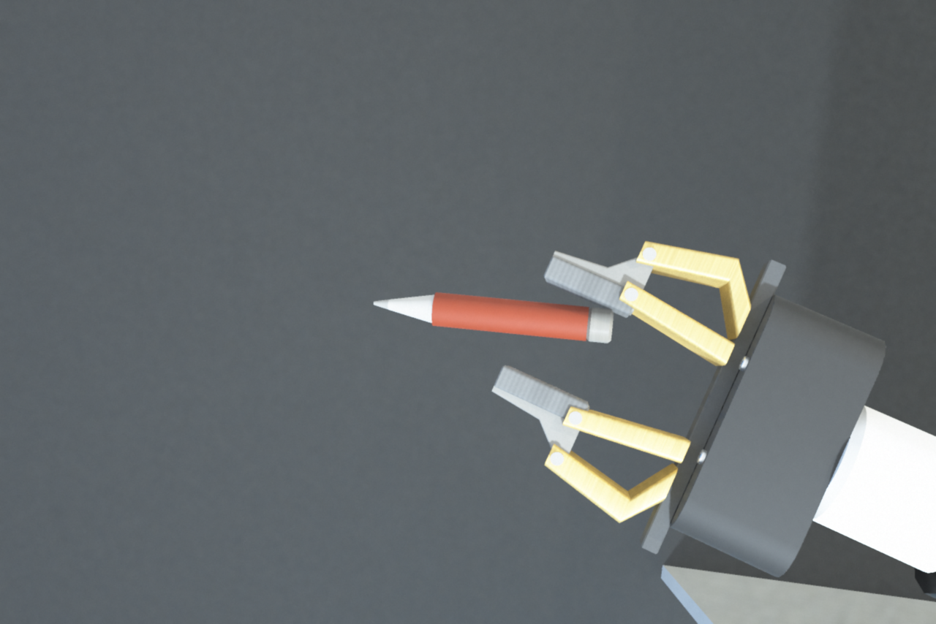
**Question:** In the actual world, the marker @ column 507, row 316 is how far from the spot at column 662, row 508? Use inches.
**Answer:** 3.3 inches

**Question:** What is the direct line distance between the spot at column 812, row 530 and the spot at column 602, row 492? Use inches.
**Answer:** 49.5 inches

**Question:** How far would I have to move to get from the spot at column 831, row 522 to the spot at column 753, row 441 in a straight line? Use inches.
**Answer:** 1.5 inches

**Question:** What's the camera's distance to the spot at column 812, row 530? Use inches.
**Answer:** 56.7 inches

**Question:** i need the depth for the marker @ column 507, row 316
Use inches.
**Answer:** 12.9 inches

**Question:** distance camera the spot at column 662, row 508
Use inches.
**Answer:** 12.5 inches

**Question:** which is deeper the spot at column 159, row 122 or the spot at column 753, row 441
**Answer:** The spot at column 159, row 122

